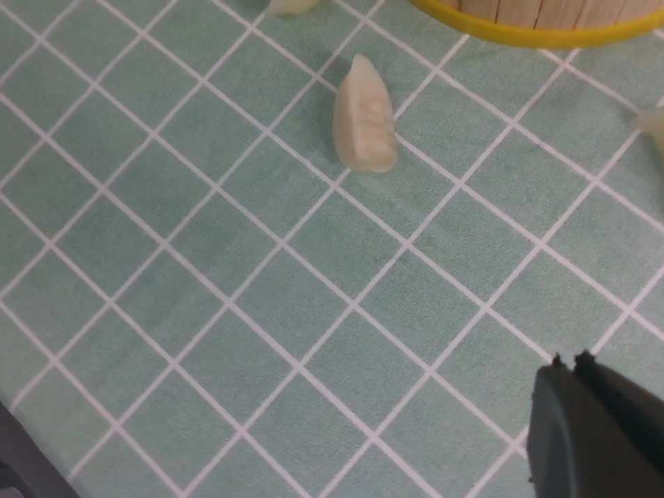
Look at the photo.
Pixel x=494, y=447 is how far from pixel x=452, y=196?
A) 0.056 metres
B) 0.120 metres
B
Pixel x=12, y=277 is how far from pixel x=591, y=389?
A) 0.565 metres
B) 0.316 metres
B
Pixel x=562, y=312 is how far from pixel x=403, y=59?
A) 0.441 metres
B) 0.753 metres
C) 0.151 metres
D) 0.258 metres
C
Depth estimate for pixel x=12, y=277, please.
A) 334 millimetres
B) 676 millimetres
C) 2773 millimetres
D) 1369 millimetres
A
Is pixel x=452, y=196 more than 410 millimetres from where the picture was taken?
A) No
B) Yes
A
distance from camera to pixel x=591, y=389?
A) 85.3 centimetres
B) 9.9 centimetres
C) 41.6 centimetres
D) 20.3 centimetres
B
